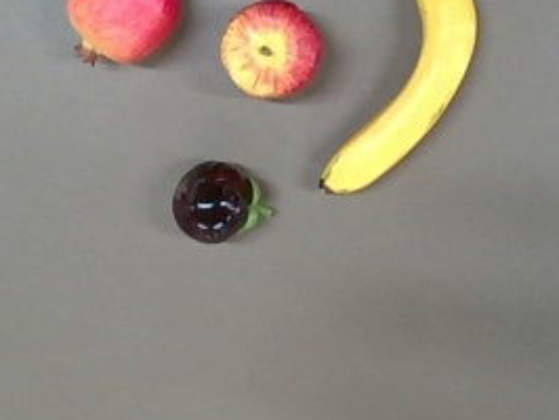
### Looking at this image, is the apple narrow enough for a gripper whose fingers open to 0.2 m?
Yes.

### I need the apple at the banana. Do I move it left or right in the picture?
right

